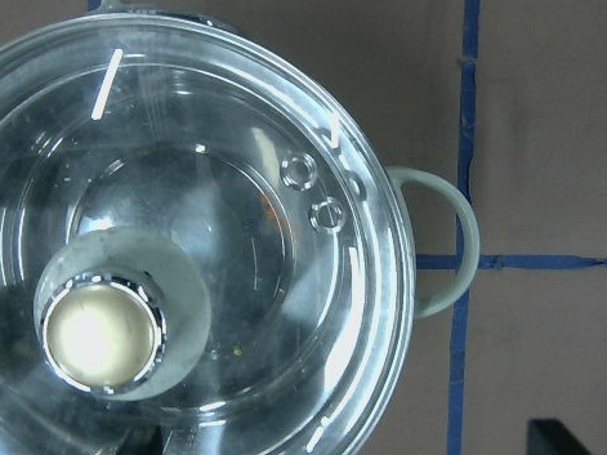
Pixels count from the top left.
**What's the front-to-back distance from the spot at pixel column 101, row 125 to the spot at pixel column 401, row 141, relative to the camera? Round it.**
7cm

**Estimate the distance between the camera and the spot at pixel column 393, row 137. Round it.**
39cm

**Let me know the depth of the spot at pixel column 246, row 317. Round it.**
36cm

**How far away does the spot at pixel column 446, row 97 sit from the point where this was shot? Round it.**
38cm

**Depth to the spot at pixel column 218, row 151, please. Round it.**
34cm

